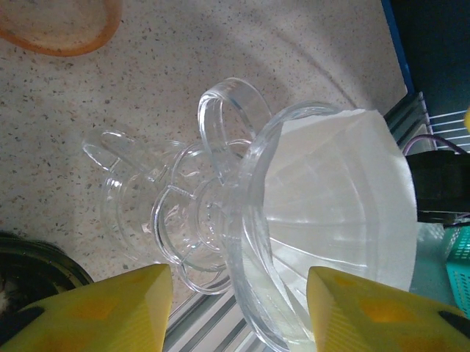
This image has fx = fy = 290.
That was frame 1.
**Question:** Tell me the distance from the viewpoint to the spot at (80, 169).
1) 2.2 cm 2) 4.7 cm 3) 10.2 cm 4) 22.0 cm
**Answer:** 4)

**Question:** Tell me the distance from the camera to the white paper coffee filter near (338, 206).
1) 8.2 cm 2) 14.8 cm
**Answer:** 2)

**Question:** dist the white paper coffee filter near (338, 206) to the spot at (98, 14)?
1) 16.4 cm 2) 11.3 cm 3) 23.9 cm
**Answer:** 3)

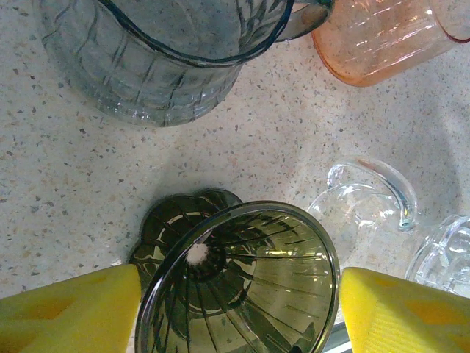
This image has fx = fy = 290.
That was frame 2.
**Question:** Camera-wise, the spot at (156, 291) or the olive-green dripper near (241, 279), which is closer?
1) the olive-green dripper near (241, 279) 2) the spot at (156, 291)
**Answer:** 2)

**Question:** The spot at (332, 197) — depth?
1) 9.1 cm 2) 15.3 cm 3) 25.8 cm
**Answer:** 3)

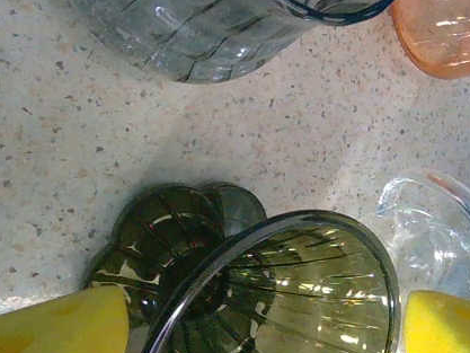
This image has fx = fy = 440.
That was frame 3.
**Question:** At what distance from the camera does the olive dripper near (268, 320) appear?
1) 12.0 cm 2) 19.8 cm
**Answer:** 2)

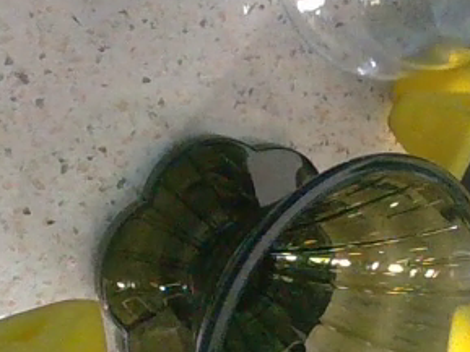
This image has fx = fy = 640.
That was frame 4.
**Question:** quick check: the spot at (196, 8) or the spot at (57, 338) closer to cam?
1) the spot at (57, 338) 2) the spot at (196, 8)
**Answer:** 1)

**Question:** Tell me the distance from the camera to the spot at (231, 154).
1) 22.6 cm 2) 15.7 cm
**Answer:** 1)

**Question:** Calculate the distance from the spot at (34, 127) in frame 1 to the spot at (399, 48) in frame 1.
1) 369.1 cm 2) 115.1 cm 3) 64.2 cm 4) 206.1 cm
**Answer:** 3)

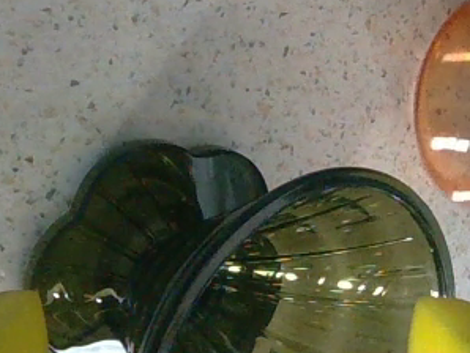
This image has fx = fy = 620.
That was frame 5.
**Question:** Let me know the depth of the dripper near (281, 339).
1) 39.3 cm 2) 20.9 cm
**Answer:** 2)

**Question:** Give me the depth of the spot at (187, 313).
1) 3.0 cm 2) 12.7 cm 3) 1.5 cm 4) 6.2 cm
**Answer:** 2)

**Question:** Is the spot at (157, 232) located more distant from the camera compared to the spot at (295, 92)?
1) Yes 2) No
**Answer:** 2)

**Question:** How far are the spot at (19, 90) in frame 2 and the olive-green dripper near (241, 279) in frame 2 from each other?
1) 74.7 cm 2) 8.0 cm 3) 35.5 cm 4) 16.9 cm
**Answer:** 4)

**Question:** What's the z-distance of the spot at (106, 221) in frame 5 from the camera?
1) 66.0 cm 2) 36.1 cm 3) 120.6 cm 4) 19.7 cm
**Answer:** 4)

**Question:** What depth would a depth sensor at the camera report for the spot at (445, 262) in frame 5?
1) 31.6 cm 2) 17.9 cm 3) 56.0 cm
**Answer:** 2)

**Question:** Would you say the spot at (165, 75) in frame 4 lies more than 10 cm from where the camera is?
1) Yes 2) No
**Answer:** 1)

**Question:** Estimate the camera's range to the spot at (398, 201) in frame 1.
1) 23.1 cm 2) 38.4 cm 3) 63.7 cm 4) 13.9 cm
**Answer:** 4)

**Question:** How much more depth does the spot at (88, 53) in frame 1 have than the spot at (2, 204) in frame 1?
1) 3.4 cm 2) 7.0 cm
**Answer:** 1)

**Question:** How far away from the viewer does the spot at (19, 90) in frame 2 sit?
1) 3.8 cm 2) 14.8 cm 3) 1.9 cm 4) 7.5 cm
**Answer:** 2)

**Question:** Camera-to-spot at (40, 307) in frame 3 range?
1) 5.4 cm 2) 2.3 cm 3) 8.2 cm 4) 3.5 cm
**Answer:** 3)

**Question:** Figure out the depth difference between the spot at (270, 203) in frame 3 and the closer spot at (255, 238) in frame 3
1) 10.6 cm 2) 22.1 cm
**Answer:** 1)

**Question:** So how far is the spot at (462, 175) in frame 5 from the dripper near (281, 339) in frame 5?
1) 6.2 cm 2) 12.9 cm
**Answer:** 2)

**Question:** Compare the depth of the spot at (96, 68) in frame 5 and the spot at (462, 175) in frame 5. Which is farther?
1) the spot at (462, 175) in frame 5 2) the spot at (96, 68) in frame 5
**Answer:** 1)

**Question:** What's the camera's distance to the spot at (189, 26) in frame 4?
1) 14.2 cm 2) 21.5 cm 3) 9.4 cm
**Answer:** 2)

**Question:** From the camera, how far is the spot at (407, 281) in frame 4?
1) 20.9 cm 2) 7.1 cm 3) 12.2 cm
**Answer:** 1)

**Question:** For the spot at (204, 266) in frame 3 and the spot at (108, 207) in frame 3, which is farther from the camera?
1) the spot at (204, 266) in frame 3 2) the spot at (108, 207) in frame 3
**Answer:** 2)

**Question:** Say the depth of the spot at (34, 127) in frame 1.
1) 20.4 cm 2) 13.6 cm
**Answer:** 1)

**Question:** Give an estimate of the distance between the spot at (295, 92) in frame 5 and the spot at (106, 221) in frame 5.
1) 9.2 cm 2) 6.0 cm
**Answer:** 1)

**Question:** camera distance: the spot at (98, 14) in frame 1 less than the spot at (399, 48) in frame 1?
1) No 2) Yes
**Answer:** 2)

